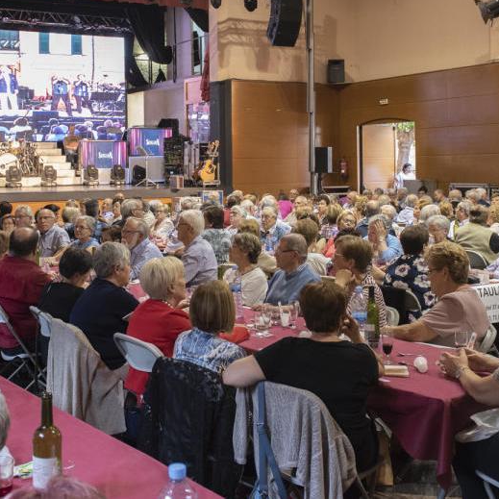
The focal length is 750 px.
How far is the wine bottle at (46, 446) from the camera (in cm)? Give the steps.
Edge pixels: (46, 391), (46, 488)
Physical size ≈ 26.5 cm
Size in pixels = 488 - 391 = 97 px
Depth = focal length × physical size / size in pixels = 750 × 26.5 / 97 = 204.9 cm
